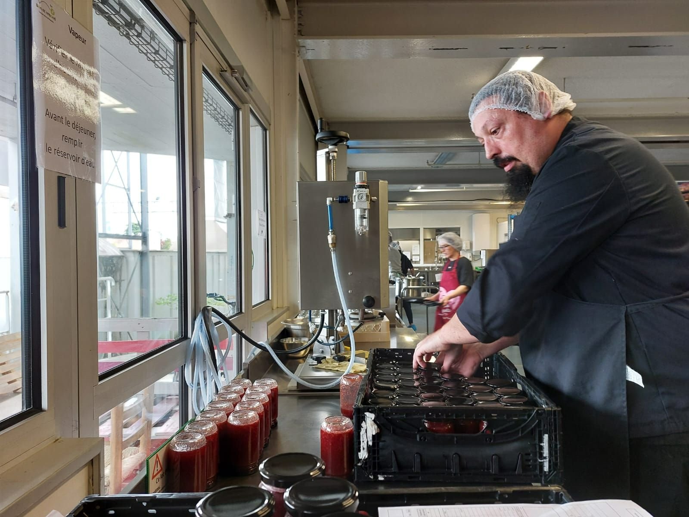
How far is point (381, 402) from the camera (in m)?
0.950
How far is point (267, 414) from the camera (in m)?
1.167
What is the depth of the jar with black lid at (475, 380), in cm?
114.5
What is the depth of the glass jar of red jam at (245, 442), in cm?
93.4
